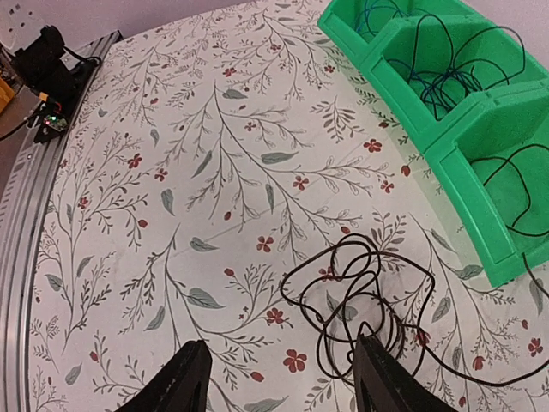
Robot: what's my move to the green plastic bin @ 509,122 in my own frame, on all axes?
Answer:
right by 204 mm, up by 70 mm and forward by 140 mm
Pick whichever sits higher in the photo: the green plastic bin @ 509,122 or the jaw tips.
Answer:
the green plastic bin @ 509,122
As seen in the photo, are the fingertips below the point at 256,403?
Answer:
no
